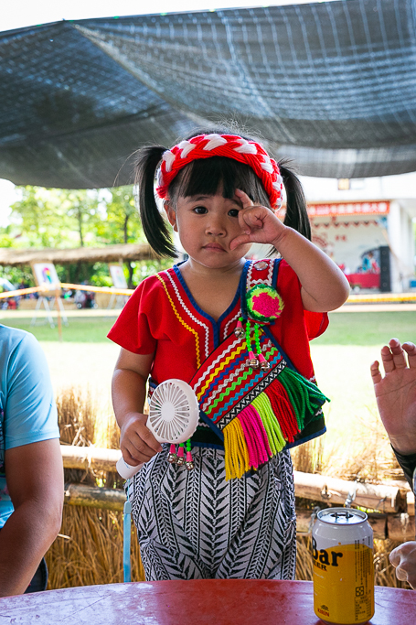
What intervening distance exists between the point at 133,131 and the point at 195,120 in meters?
0.33

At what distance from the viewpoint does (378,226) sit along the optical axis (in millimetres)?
16422

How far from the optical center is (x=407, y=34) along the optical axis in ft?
6.84

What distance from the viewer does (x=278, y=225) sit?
3.73 feet

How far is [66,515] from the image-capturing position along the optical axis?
2.40 m

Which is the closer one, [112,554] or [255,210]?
[255,210]

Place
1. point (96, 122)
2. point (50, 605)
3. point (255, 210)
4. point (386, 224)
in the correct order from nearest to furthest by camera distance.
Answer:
point (50, 605) → point (255, 210) → point (96, 122) → point (386, 224)

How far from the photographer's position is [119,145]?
2.84 m

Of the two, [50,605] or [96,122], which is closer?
[50,605]

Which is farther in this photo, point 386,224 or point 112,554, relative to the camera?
point 386,224

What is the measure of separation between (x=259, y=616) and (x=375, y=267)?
1704cm

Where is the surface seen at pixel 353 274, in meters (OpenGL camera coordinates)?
(4.39, 1.13, -16.81)

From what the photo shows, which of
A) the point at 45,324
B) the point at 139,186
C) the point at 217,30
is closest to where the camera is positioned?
the point at 139,186

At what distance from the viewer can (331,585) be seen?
671 millimetres

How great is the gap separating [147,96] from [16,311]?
14.7 m

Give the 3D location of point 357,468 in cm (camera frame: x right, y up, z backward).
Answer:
(58, -61, -217)

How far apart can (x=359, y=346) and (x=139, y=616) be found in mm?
6694

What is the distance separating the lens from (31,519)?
3.79 feet

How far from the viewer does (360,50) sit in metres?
2.17

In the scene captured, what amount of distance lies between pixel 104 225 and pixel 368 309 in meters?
9.61

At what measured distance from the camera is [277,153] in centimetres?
275

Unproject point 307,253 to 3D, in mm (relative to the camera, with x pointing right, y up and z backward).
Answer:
(200, 117, -1116)

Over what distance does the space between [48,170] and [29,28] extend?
90 cm
